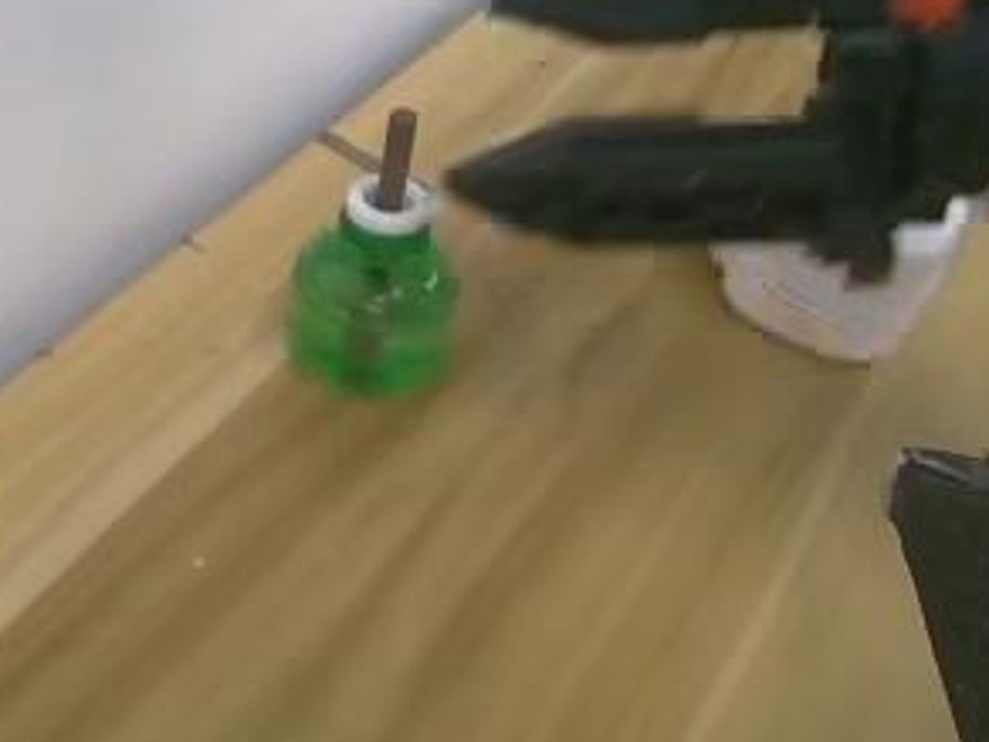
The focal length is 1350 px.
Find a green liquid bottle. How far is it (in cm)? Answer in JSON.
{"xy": [370, 282], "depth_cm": 34.6}
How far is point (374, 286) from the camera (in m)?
0.35
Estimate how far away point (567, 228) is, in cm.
26.0
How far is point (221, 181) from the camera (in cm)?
41.4
